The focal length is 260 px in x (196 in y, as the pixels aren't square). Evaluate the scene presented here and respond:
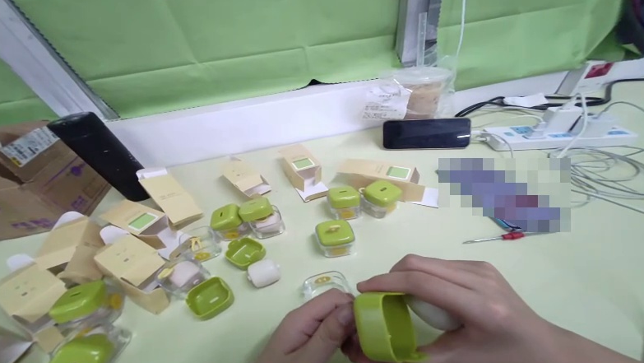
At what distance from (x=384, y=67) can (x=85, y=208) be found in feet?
2.501

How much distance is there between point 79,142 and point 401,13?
2.264 feet

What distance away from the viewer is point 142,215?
1.290ft

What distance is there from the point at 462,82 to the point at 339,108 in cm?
29.2

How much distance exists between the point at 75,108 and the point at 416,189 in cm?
68.5

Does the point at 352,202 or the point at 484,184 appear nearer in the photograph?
the point at 352,202

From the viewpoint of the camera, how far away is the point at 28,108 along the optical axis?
1.675ft

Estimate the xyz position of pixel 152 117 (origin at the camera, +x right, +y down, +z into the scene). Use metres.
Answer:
(-0.358, -0.178, 0.509)

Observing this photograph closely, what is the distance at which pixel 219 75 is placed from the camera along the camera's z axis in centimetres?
54.9

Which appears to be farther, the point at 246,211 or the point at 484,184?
the point at 484,184

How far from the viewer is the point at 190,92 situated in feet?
1.873

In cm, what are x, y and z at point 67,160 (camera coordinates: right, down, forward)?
(-46.6, -5.0, 44.3)

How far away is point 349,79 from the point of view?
63.4 cm

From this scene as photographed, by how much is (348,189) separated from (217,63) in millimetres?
464

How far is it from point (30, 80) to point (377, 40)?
726mm

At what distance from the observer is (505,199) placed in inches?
16.93

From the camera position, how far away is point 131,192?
47.0 centimetres

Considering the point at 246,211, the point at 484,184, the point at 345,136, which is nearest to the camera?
the point at 246,211

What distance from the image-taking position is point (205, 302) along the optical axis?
12.85 inches

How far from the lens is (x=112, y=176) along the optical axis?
0.433 m

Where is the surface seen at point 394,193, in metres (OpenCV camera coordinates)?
(0.099, 0.020, 0.382)

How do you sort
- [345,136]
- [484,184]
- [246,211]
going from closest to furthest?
[246,211]
[484,184]
[345,136]
